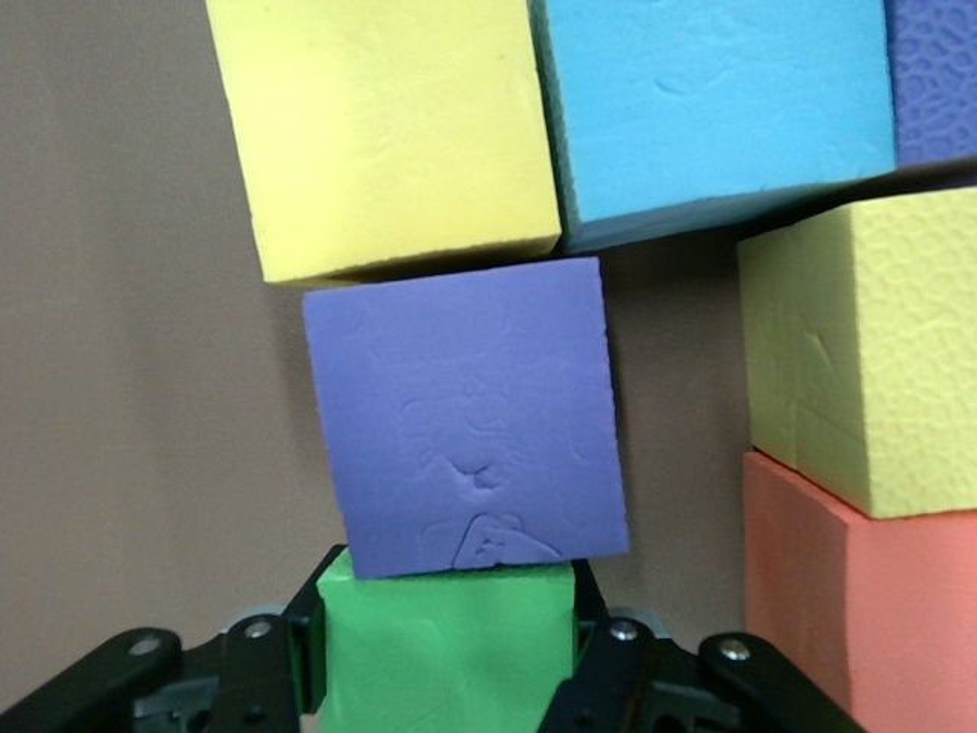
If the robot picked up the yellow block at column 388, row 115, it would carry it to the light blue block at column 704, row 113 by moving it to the right in the frame.
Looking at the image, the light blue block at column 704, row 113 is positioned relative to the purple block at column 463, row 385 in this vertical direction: up.
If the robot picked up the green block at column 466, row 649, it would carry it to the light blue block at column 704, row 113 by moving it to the right in the frame.
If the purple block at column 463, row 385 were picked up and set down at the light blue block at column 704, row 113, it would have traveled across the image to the right.
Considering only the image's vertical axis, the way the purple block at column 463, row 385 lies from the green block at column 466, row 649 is up.
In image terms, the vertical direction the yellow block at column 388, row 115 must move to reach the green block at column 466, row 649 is down.
